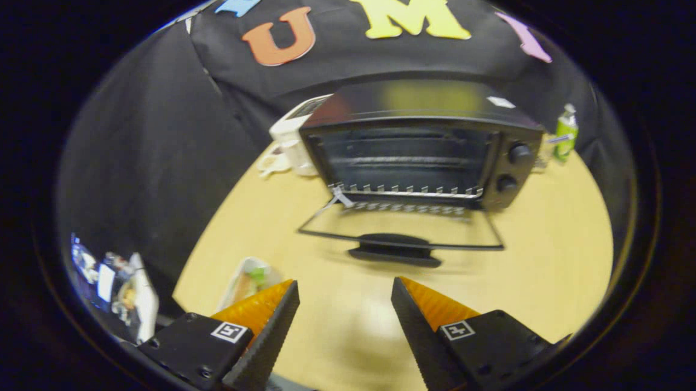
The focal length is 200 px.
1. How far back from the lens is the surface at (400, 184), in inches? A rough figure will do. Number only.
14
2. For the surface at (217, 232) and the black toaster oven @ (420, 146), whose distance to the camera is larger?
surface at (217, 232)
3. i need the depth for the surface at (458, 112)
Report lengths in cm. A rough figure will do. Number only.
19
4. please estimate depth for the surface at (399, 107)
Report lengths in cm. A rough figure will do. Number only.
24
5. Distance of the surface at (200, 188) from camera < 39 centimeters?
No
